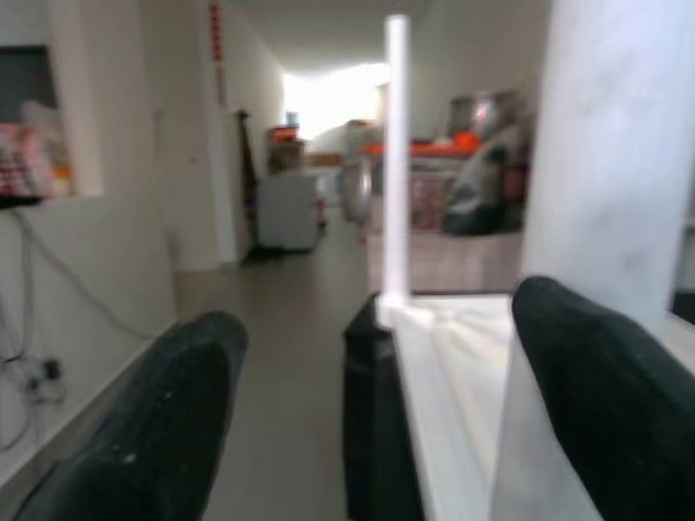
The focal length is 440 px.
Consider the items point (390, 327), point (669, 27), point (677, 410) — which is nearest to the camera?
point (677, 410)

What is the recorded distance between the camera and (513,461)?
10.4 cm

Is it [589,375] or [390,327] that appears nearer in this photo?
[589,375]

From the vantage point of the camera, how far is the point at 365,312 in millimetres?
806

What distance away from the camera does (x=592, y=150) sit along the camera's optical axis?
0.286 ft

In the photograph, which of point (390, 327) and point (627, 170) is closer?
point (627, 170)

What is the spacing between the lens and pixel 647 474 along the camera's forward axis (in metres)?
0.06

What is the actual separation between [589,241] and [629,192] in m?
0.01

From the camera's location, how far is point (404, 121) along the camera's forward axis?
22.39 inches

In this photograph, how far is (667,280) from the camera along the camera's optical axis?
0.293ft

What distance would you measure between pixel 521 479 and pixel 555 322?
4.4 cm

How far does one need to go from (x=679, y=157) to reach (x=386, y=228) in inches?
20.76

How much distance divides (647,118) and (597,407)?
0.05 meters

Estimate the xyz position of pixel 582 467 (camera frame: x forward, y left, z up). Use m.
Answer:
(0.073, -0.038, -0.034)

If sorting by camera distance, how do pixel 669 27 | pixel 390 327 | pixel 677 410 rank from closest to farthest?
pixel 677 410
pixel 669 27
pixel 390 327

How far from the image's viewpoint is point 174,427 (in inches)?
2.57

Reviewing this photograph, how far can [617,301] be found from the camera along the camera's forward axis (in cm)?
8.8

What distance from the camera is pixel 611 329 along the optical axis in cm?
7.1

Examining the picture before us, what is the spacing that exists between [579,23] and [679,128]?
0.093 ft

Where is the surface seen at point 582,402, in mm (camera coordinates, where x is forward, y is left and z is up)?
(71, -37, -23)

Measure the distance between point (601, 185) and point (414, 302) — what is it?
0.58 metres

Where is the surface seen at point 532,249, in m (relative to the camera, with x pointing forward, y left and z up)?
(0.101, -0.041, 0.002)
